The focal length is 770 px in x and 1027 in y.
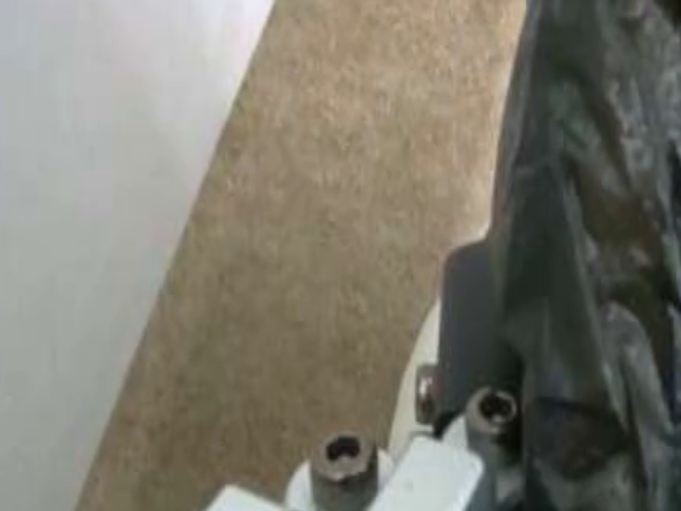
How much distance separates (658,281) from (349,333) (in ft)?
1.099

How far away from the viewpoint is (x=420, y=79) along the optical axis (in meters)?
0.491

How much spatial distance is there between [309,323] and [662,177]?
336 mm

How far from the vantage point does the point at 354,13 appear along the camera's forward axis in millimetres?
504

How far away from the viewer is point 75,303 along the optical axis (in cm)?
30.7

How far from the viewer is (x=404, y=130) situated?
0.475 m

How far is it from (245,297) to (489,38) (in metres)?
0.215

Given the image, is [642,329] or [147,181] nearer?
[642,329]

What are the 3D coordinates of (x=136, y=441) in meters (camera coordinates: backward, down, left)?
(-0.389, 0.066, 0.094)

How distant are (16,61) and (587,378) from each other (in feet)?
0.617

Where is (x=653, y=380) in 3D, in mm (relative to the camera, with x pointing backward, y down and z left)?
(-86, 11, -37)

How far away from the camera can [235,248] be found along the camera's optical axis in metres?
0.433

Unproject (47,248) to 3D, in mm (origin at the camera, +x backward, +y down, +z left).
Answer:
(-274, -2, 94)

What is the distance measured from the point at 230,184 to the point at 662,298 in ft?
1.223

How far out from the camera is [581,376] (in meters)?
0.089

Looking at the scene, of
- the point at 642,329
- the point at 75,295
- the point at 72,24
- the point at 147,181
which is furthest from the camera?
the point at 147,181

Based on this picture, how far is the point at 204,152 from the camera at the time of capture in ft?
1.366

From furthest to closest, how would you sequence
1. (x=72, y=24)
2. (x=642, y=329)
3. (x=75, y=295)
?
1. (x=75, y=295)
2. (x=72, y=24)
3. (x=642, y=329)

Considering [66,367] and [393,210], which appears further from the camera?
[393,210]

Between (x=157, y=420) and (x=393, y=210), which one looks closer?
(x=157, y=420)

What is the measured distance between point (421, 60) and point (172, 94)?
0.196 m

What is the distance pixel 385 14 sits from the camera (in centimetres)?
50.7

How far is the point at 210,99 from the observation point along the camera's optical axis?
0.403 m
